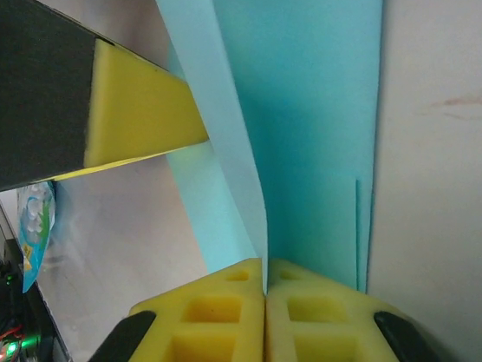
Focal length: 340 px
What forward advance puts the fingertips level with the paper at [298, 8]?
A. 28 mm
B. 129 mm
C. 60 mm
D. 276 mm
A
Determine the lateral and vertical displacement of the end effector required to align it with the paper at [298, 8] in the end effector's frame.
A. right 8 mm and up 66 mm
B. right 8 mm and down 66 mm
A
